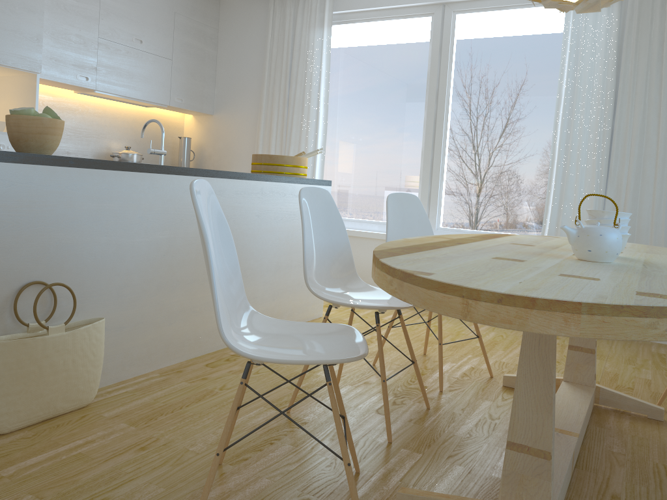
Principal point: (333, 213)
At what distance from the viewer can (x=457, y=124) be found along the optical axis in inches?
185

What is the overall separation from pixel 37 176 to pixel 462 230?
3.34 metres

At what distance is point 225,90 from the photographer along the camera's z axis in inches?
226

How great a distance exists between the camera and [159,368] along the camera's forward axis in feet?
8.84

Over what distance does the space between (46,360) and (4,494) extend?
0.51 meters

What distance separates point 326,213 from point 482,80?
263 centimetres

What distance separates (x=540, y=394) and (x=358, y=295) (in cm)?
106

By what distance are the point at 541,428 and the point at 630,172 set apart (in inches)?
117

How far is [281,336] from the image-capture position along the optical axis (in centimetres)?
170

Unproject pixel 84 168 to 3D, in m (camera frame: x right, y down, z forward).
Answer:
(-0.98, -0.18, 2.26)

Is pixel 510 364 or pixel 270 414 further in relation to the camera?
pixel 510 364

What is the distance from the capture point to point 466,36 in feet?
15.3

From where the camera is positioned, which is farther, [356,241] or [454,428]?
[356,241]

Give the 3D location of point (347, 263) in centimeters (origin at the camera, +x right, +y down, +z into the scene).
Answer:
(6, 22, 256)

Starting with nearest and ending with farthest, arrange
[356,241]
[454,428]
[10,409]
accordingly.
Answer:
[10,409] → [454,428] → [356,241]

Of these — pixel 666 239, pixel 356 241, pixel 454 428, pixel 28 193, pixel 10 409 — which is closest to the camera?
pixel 10 409

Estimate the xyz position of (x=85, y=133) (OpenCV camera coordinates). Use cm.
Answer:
(-215, -70, 499)

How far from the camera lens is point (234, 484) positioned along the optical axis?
1714 millimetres

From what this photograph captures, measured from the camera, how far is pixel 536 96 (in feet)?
14.4

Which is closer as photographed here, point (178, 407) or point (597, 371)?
point (178, 407)

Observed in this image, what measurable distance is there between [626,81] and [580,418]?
2667 mm

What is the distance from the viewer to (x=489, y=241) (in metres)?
2.32

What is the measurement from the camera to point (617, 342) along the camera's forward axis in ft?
12.6
